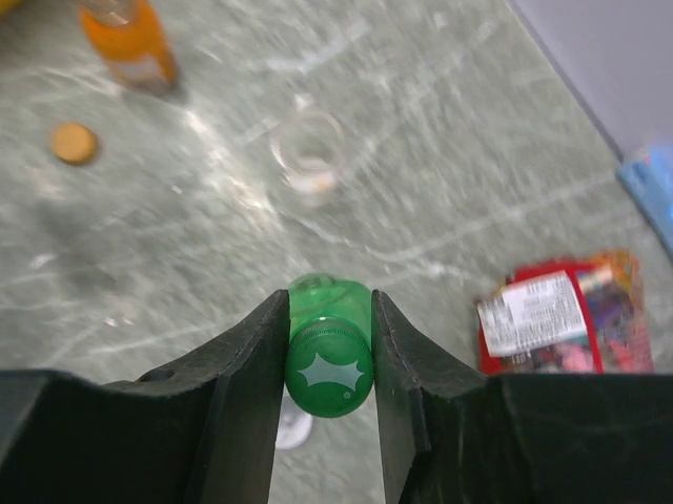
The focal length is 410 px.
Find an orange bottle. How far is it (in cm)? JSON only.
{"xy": [122, 28], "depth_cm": 33.6}
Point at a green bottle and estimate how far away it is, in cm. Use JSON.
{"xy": [330, 362], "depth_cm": 12.9}
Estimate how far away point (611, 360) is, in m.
0.404
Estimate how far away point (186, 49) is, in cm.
43.3
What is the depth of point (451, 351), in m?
0.443
